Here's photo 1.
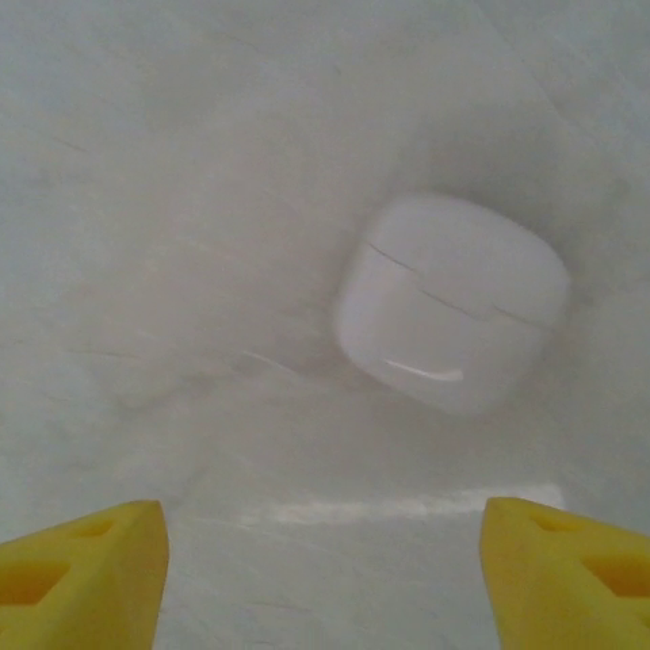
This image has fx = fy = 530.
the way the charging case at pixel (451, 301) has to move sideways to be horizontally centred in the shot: left.
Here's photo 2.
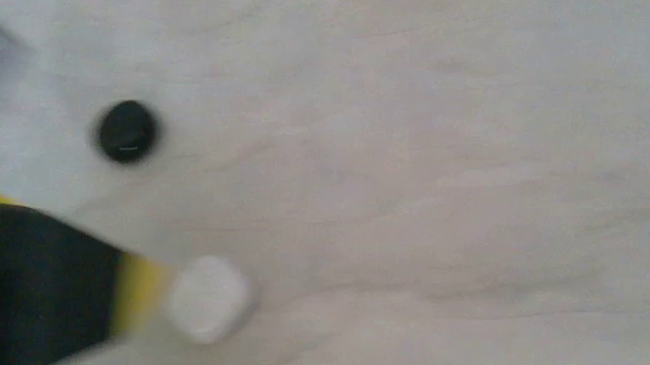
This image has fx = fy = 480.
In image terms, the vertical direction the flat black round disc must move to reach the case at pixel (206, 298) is down.
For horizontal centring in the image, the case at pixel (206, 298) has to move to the right.
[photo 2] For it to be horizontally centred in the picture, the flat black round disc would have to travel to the right.
